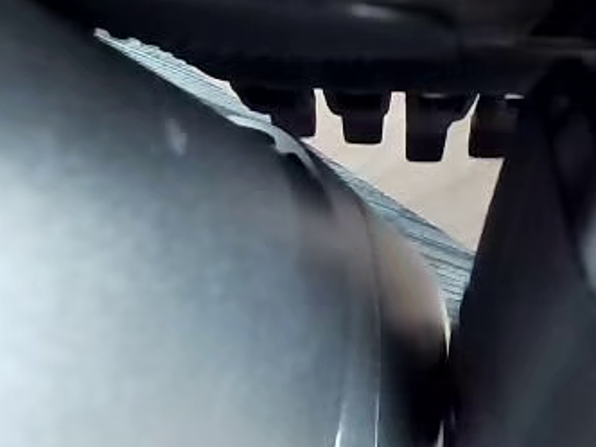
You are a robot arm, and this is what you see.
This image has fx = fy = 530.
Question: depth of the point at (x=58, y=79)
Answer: The point at (x=58, y=79) is at a depth of 5.9 cm.

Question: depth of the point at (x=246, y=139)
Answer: The point at (x=246, y=139) is at a depth of 7.6 cm.

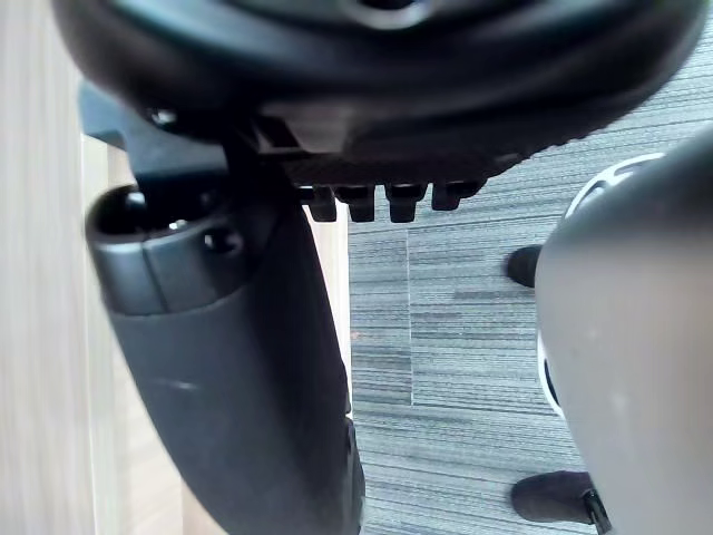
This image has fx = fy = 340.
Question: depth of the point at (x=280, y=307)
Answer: The point at (x=280, y=307) is at a depth of 6.1 cm.

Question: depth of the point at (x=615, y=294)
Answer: The point at (x=615, y=294) is at a depth of 13.4 cm.

